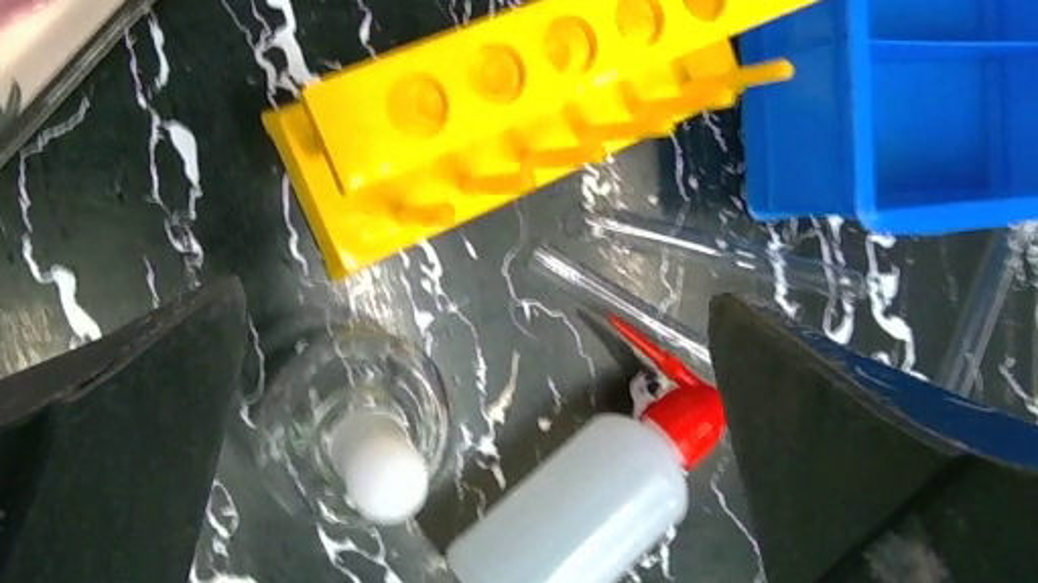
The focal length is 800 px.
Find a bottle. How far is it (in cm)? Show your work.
Location: (549, 551)
Edge pixels: (553, 458), (645, 553)
Size in pixels = sqrt((645 - 553)**2 + (553 - 458)**2) = 132 px
Real size ~ 5.9 cm
Distance from the camera = focal length * real size / size in pixels = 800 * 5.9 / 132 = 35.8 cm
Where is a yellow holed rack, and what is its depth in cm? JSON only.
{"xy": [417, 139], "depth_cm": 27.1}
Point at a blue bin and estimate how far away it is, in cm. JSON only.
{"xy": [959, 94], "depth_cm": 48.1}
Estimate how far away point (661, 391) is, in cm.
40.5
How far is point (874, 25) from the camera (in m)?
0.46
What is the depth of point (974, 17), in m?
0.48
